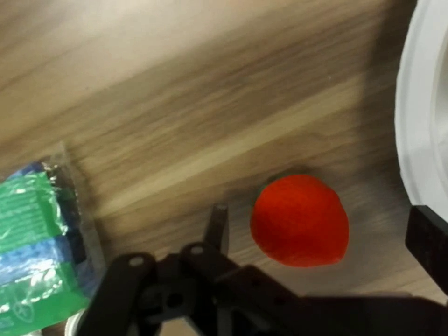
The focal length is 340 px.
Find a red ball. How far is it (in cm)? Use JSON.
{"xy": [299, 221], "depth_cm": 14.4}
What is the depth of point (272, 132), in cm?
16.9
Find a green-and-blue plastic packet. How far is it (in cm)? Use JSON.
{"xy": [15, 256], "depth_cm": 15.0}
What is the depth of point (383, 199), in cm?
18.7
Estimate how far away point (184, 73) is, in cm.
15.5
